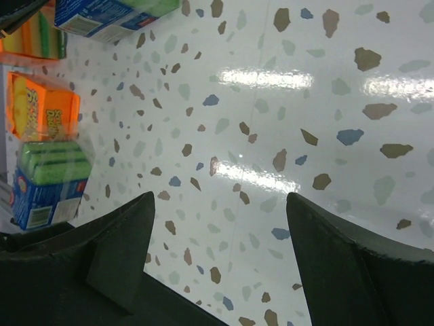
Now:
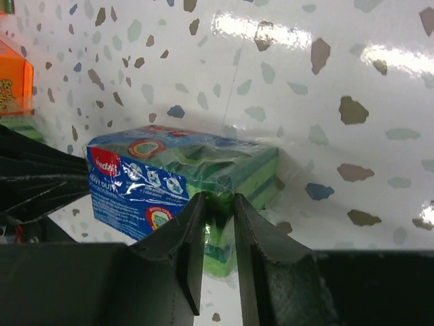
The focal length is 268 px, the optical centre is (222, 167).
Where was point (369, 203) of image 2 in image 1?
[398, 134]
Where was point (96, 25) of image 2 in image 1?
[137, 48]
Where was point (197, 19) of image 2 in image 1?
[224, 21]
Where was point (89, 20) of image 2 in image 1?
[131, 45]
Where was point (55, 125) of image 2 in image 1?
[98, 143]
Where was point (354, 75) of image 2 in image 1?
[362, 29]
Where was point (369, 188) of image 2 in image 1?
[394, 120]
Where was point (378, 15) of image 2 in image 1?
out of view
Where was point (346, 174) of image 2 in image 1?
[372, 114]
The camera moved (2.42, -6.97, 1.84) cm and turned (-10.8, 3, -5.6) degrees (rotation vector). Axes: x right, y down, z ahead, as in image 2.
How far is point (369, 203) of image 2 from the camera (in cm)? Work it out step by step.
Same point in image 1: (398, 134)
Lens distortion: small
Without the rotation = (398, 134) rotated by (10.8, -3, 5.6) degrees = (389, 100)
Shift in y = 100 - 203 = -103 px
Pixels from centre = 100 - 167 = -67 px
Depth = (focal length * move down - pixels from centre * move ahead) / shift = (268 * (-6.97) - (-67) * 1.84) / (-103) = (-1867.96 - (-123.28)) / (-103) = -1744.68 / (-103) = 16.9 cm
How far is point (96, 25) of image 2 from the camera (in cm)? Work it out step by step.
Same point in image 1: (137, 48)
Lens distortion: small
Without the rotation = (137, 48) rotated by (10.8, -3, 5.6) degrees = (127, -32)
Shift in y = -32 - 25 = -57 px
Pixels from centre = -32 - 167 = -199 px
Depth = (focal length * move down - pixels from centre * move ahead) / shift = (268 * (-6.97) - (-199) * 1.84) / (-57) = (-1867.96 - (-366.16)) / (-57) = -1501.8 / (-57) = 26.3 cm
